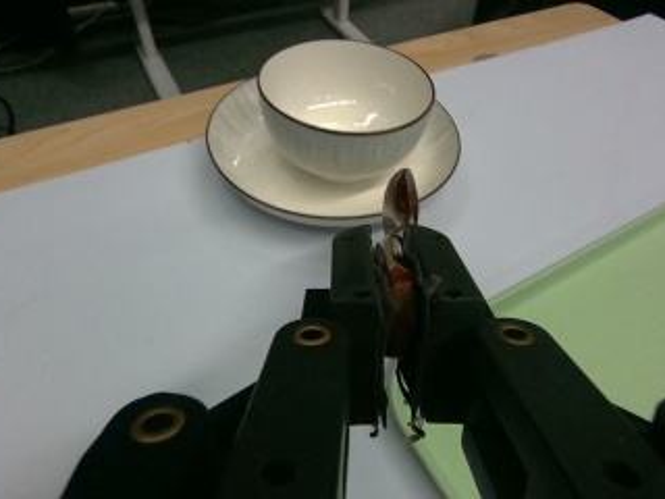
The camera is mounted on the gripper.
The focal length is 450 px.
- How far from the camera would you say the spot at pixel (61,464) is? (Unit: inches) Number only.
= 8.2
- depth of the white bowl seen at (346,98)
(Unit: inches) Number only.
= 13.2
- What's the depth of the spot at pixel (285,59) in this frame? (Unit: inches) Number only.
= 12.2
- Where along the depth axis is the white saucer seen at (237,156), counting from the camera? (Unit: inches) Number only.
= 12.9
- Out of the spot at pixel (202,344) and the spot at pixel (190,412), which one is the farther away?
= spot at pixel (202,344)
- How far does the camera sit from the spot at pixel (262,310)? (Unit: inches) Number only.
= 10.4
